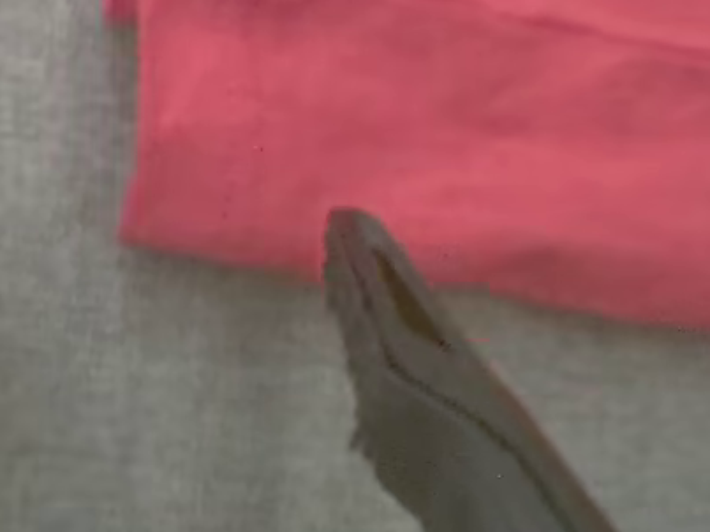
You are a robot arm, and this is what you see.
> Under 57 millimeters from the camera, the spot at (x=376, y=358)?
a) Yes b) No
b)
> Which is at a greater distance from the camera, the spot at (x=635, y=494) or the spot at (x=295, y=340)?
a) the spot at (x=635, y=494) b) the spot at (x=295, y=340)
a)
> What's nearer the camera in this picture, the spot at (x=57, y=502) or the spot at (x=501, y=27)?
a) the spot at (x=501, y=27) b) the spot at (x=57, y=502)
b)
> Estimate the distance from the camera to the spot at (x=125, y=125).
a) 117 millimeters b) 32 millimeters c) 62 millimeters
a)
